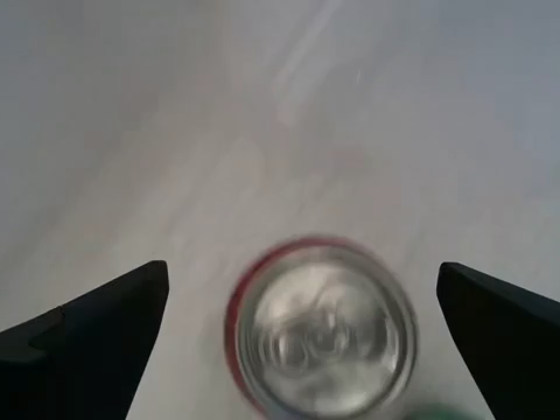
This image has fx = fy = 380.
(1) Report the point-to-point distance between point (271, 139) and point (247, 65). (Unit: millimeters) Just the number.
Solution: 62
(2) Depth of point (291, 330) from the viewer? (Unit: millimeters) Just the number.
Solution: 235
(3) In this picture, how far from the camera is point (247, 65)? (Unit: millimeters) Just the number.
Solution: 281
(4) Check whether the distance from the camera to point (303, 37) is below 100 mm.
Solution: No
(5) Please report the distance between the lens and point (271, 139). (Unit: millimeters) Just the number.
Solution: 266
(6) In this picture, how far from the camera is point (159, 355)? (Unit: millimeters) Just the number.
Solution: 229
